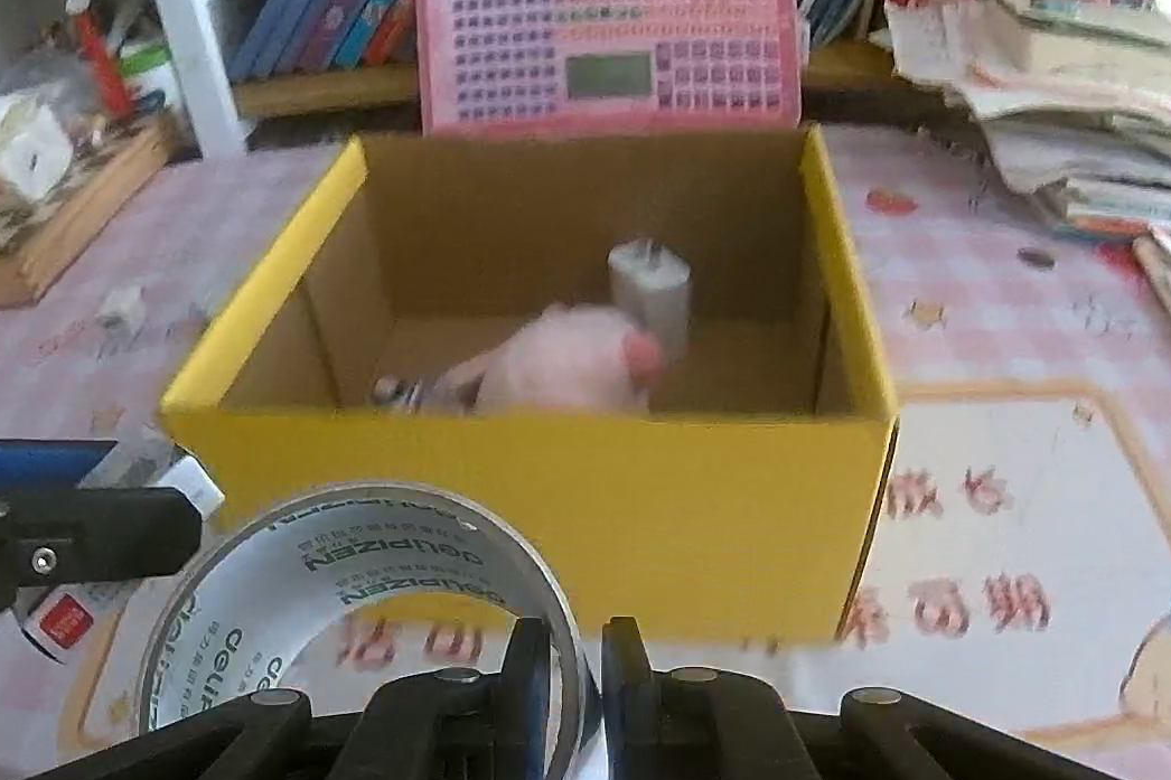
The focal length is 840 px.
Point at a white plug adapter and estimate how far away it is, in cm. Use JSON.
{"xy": [649, 285], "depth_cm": 40.4}
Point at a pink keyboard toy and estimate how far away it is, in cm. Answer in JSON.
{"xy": [607, 12], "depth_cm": 63.0}
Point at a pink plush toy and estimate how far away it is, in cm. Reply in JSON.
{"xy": [568, 370], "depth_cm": 32.5}
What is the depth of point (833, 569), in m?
0.276
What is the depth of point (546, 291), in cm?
46.7
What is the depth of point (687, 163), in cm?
40.1
